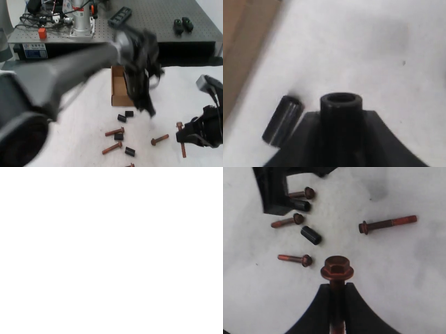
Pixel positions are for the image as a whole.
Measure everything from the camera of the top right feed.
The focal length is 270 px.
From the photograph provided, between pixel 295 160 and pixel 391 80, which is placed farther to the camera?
pixel 391 80

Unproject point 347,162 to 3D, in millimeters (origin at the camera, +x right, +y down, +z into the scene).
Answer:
(5, 30, 106)

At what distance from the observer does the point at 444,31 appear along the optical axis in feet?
0.689

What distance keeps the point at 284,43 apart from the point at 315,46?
0.085ft

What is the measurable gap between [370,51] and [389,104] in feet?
0.153

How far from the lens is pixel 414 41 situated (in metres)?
0.213

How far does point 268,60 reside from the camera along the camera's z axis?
0.224 metres

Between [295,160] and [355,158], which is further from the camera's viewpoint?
[355,158]

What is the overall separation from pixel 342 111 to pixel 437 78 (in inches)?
5.60

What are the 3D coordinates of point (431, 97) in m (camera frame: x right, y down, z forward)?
(0.079, 0.011, 0.221)

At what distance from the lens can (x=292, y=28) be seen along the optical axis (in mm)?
218

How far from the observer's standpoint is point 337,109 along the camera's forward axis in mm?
101

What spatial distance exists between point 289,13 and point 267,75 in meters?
0.055

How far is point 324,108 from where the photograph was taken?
10.5 centimetres

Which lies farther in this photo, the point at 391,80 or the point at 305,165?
the point at 391,80

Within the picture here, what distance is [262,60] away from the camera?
225 mm

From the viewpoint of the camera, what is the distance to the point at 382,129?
0.098m
